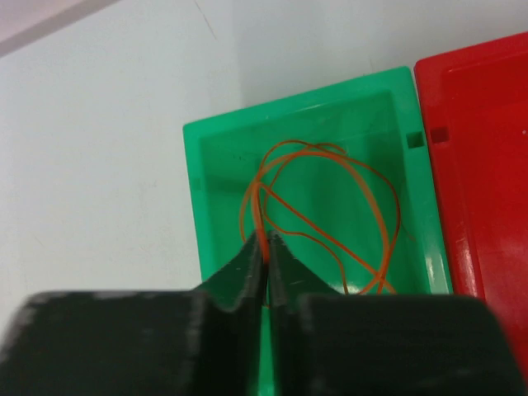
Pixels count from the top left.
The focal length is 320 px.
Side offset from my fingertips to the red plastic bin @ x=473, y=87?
right 0.101 metres
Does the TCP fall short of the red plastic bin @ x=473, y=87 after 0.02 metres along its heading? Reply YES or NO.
YES
